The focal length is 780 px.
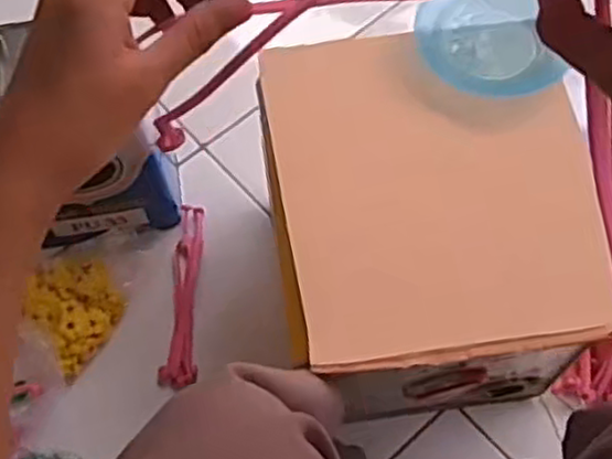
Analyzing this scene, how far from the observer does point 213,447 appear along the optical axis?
1.081ft

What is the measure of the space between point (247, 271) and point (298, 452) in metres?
0.50

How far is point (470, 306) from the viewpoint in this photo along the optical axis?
53.4 centimetres

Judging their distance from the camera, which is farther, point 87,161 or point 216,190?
point 216,190

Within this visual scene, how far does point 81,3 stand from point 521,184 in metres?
0.34

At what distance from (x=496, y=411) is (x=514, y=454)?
42mm

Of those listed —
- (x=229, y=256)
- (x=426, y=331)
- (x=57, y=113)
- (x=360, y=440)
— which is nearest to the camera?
(x=57, y=113)

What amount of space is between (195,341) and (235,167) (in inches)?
8.24

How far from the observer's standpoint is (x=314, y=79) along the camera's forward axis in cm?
60.7

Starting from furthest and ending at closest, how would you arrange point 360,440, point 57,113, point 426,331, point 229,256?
point 229,256, point 360,440, point 426,331, point 57,113

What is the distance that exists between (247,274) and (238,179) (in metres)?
0.11

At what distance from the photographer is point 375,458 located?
729 mm

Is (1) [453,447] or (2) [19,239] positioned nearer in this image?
(2) [19,239]

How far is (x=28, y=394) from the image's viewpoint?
0.74 meters

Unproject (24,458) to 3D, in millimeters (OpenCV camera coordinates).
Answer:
(-252, 205, 693)

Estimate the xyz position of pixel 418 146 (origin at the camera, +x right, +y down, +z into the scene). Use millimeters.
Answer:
(79, -59, 548)

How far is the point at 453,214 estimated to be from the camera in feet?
1.75

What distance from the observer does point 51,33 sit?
28.0 cm

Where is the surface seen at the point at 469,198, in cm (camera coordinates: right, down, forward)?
(11.1, -2.1, 53.1)

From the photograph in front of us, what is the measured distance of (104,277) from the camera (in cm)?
79.2

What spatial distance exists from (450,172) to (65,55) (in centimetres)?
31.8

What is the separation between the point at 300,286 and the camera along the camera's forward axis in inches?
21.83

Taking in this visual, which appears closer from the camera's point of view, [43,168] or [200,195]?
[43,168]
